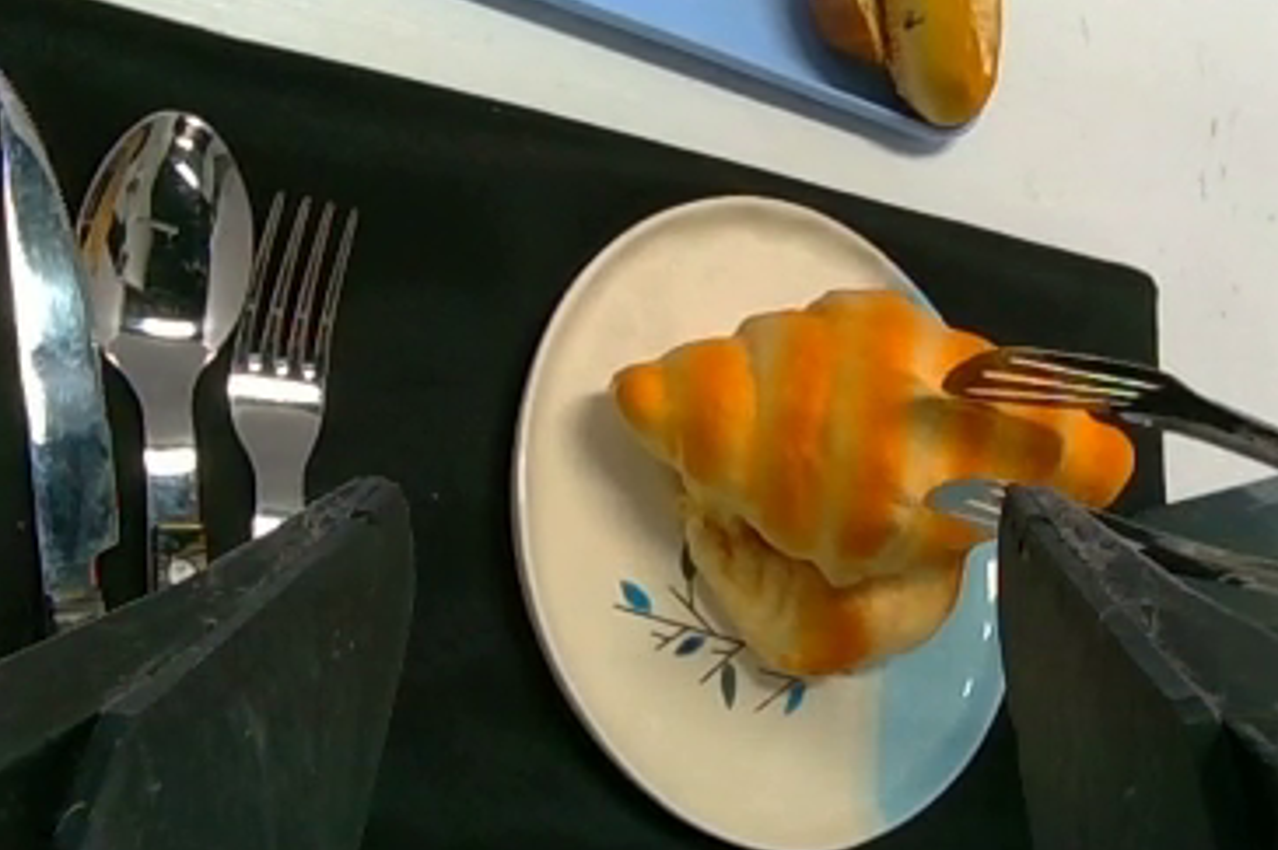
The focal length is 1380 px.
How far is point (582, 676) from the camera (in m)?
0.378
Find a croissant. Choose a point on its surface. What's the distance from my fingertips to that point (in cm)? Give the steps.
Where the fingertips would meet: at (697, 514), depth ≈ 14.9 cm
Croissant: at (810, 425), depth ≈ 36.8 cm
Ahead = object depth - fingertip depth = 36.8 - 14.9 = 21.9 cm
Right of the fingertips ≈ 2.2 cm
Down from the fingertips ≈ 0.1 cm
Straight-line distance = √(ahead² + right² + down²) = √(21.9² + 2.2² + 0.1²) = 22.0 cm
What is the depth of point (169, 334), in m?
0.324
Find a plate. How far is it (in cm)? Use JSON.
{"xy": [779, 764], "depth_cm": 41.8}
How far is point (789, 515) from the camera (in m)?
0.371
